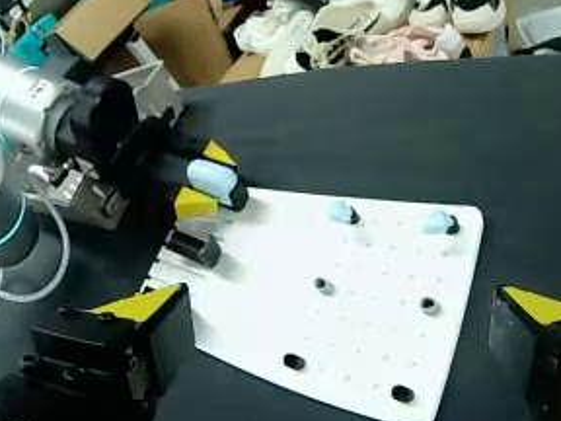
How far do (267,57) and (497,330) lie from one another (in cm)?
99.8

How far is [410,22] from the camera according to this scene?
78.8cm

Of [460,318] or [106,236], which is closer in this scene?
[460,318]

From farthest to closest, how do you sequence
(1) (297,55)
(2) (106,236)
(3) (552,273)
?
1. (1) (297,55)
2. (2) (106,236)
3. (3) (552,273)

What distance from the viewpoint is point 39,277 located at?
1.799 ft

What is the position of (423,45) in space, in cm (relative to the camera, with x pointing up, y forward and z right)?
(30.9, 69.8, 26.8)

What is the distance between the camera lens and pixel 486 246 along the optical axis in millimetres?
260

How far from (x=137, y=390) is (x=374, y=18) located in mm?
878

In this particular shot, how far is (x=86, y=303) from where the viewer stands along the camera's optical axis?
1.494 feet

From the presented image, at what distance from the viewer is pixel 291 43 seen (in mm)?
950

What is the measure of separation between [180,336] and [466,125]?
0.304 m

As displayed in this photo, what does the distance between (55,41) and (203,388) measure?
1521 millimetres

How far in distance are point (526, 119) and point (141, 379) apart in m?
0.332

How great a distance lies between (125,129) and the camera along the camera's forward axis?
0.380 m

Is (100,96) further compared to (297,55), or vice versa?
(297,55)

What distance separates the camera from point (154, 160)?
40.5 cm

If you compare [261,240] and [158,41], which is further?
[158,41]

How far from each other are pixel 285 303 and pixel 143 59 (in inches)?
58.69

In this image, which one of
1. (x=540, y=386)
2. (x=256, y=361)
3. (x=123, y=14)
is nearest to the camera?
(x=540, y=386)

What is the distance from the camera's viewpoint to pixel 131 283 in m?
0.432

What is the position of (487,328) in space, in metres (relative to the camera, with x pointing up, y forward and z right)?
(-0.080, 0.231, 0.128)

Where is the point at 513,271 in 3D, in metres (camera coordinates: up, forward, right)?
(-0.046, 0.239, 0.151)

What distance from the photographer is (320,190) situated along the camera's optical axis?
367 millimetres
